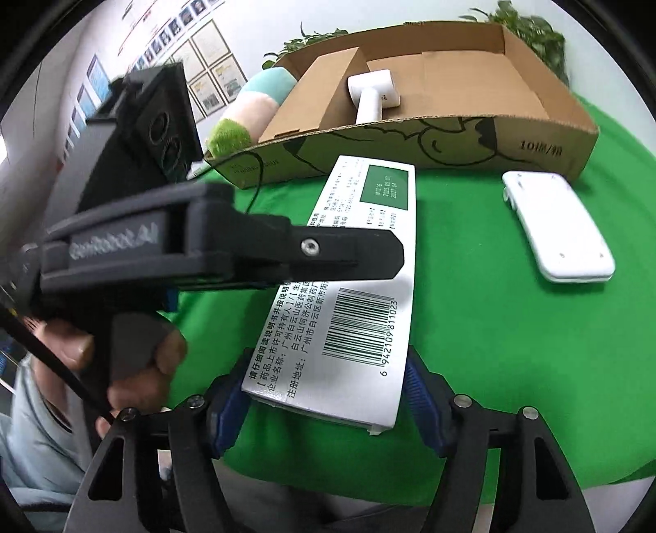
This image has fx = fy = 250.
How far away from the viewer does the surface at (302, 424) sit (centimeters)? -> 13.4 cm, roughly.
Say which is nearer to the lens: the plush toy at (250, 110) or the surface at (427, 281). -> It looks like the surface at (427, 281) is nearer.
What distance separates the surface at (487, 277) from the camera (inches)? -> It's roughly 5.6 in from the lens.
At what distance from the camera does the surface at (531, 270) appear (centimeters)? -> Estimated at 13.0 cm.
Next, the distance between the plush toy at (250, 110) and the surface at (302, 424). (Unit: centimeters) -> Straight line: 33.9 cm.
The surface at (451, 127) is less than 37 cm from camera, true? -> Yes.
